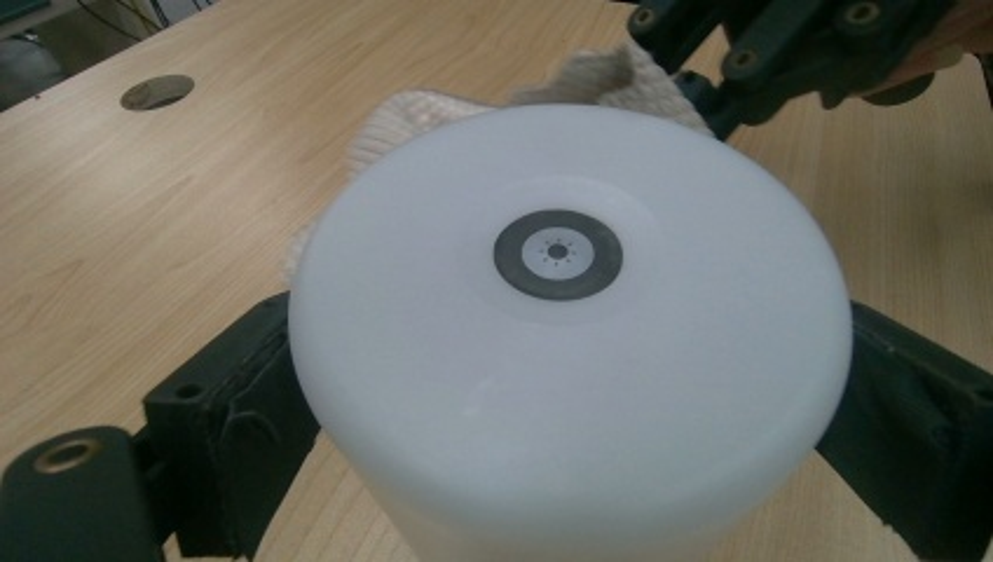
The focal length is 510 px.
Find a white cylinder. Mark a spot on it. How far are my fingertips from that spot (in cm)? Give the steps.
Where the fingertips would meet: at (543, 310), depth ≈ 11.2 cm
White cylinder: at (570, 415), depth ≈ 5.1 cm
Ahead = object depth - fingertip depth = 5.1 - 11.2 = -6.1 cm
Right of the fingertips ≈ -0.3 cm
Down from the fingertips ≈ 0.7 cm
Straight-line distance = √(ahead² + right² + down²) = √((-6.1)² + (-0.3)² + 0.7²) = 6.1 cm
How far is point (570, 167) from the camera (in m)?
0.08
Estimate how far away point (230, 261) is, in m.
0.24
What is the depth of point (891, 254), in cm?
23.1
